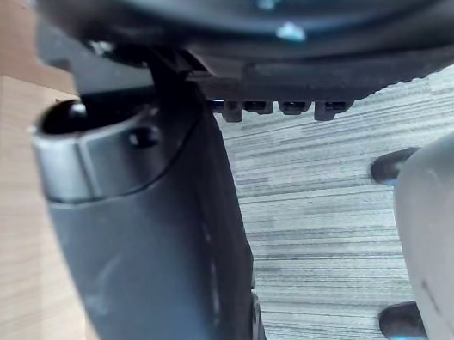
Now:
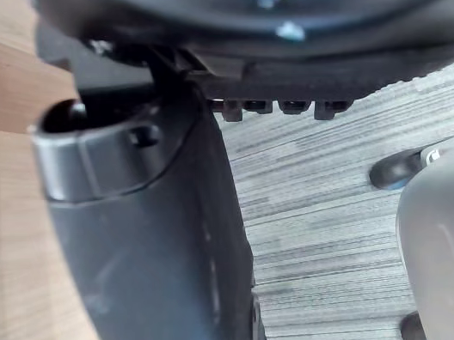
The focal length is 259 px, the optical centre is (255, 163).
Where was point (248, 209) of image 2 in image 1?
[247, 187]
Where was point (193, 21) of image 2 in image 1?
on the gripper
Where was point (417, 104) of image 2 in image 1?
[429, 104]
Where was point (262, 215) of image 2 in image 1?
[259, 194]
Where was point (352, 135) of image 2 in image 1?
[360, 127]
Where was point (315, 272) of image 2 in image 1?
[304, 255]
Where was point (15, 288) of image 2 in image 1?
[11, 233]
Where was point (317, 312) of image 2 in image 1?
[301, 293]
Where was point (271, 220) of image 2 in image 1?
[267, 201]
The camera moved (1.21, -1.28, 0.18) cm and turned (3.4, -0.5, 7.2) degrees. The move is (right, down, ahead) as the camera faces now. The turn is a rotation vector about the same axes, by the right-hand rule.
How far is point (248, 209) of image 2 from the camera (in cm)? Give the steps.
Match in image 1: (247, 187)
Lens distortion: small
Without the rotation = (247, 187) rotated by (-3.4, 0.5, -7.2) degrees = (253, 203)
Parallax in y = 203 − 209 = -6 px, too small to triangulate
Depth ≈ 67.2 cm
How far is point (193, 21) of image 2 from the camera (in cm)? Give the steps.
Match in image 1: it moves with the camera, so can't triangulate
Depth ≈ 4.4 cm
